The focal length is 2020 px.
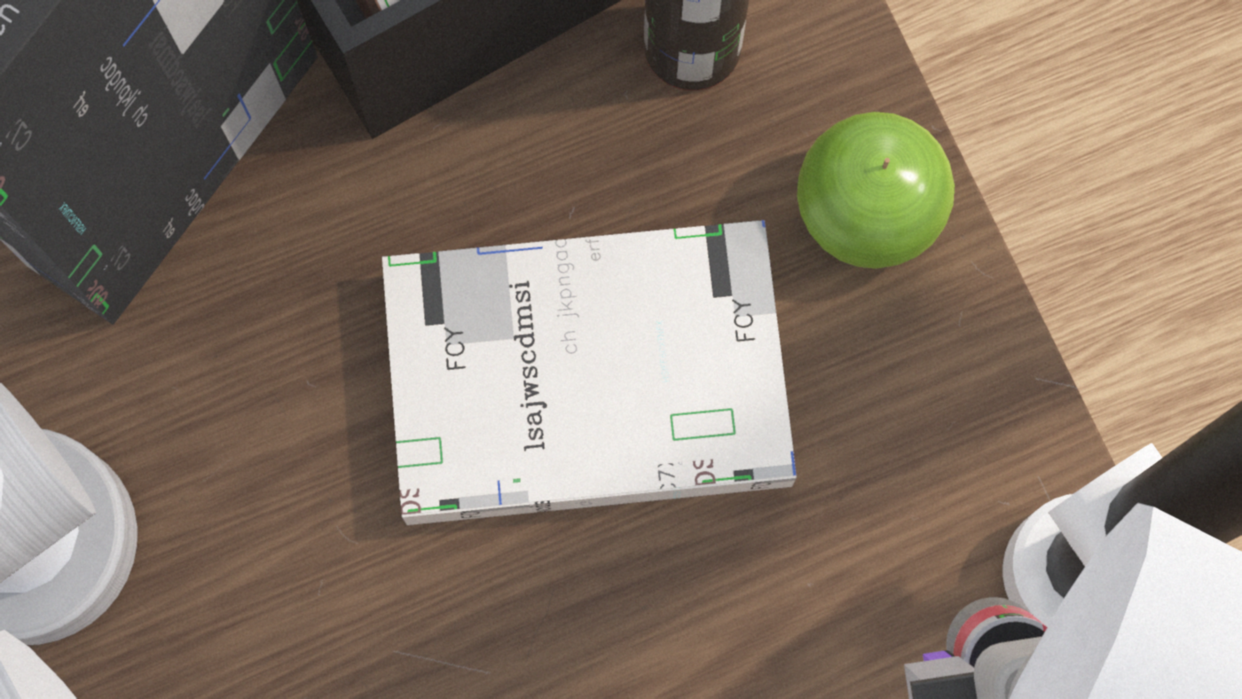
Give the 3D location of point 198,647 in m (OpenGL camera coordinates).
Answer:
(-0.213, -0.151, -1.020)

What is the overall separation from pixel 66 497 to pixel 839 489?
386 millimetres

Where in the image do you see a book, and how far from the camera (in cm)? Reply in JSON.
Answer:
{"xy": [586, 373], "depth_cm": 102.8}

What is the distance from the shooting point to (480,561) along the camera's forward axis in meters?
1.031

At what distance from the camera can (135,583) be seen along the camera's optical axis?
1.027m

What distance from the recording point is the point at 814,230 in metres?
1.030

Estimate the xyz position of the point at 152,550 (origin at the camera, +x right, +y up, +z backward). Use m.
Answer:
(-0.239, -0.103, -1.032)

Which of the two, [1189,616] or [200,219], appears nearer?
[1189,616]

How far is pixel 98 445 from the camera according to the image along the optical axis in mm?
1045

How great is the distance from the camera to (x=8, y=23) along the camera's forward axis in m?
0.804

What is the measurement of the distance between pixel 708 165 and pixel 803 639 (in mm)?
257

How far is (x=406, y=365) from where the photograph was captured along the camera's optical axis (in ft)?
3.375

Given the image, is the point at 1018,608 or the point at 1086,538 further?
the point at 1086,538

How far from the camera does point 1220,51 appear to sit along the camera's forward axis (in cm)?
210.9

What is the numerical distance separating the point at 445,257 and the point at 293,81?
13.6 cm

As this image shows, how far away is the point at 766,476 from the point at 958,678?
1.445 feet

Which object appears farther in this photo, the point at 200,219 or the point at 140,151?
the point at 200,219

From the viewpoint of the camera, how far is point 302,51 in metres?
1.070
